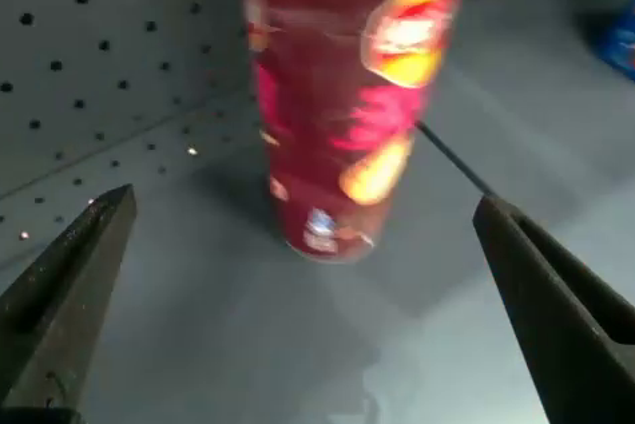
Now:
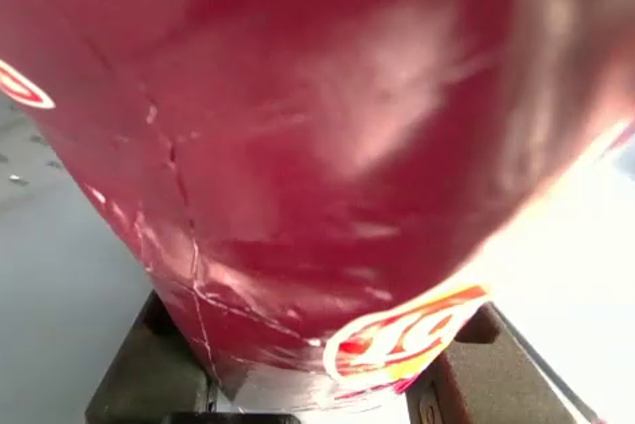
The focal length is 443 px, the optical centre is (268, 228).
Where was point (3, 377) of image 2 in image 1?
[139, 376]
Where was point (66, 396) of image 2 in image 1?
[199, 394]
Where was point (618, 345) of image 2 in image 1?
out of view
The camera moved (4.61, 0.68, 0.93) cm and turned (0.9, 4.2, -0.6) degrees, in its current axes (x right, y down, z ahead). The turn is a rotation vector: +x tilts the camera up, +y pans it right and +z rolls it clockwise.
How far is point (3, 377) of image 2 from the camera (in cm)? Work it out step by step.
Same point in image 1: (139, 376)
Lens distortion: small
With the camera's turn undone = (139, 376) rotated by (-0.9, -4.2, 0.6) degrees = (100, 386)
Parallax in x = 100 − 3 = 97 px
Pixels from centre = 100 − 268 = -168 px
Depth = (focal length × move right − pixels from centre × move ahead) / parallax = (443 × 4.61 − (-168) × 0.93) / 97 = (2042.23 − (-156.24)) / 97 = 2198.47 / 97 = 22.7 cm
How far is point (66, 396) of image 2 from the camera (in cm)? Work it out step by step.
Same point in image 1: (199, 394)
Lens distortion: small
With the camera's turn undone = (199, 394) rotated by (-0.9, -4.2, 0.6) degrees = (163, 404)
Parallax in x = 163 − 66 = 97 px
Pixels from centre = 163 − 268 = -105 px
Depth = (focal length × move right − pixels from centre × move ahead) / parallax = (443 × 4.61 − (-105) × 0.93) / 97 = (2042.23 − (-97.65)) / 97 = 2139.88 / 97 = 22.1 cm
